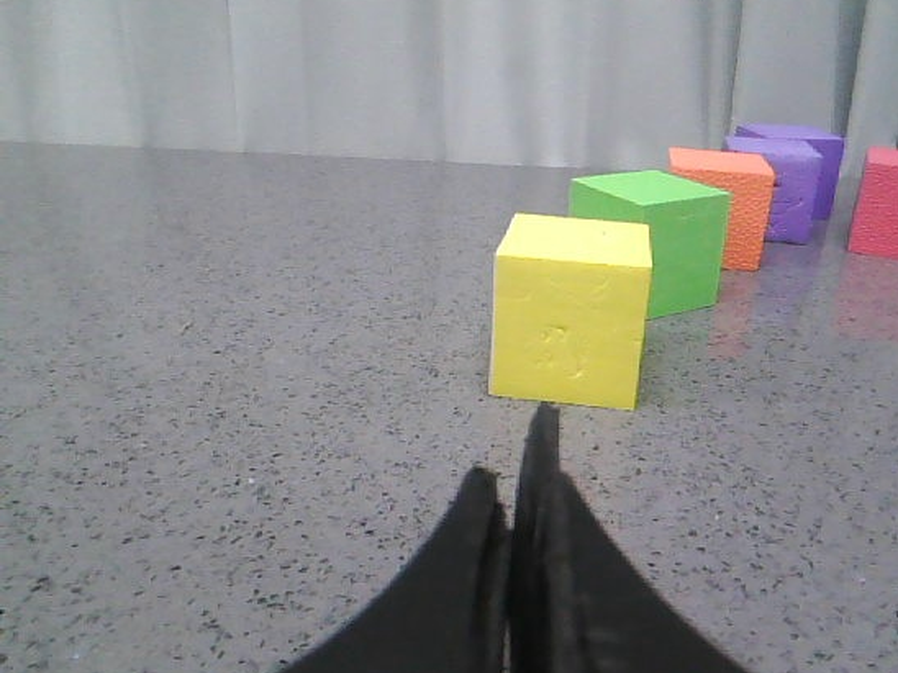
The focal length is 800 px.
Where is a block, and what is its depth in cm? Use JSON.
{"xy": [574, 275], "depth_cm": 30.6}
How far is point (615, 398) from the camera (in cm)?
32.6
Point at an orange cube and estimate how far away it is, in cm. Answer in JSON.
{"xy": [744, 176], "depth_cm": 47.4}
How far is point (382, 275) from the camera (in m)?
0.46
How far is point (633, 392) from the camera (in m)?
0.33
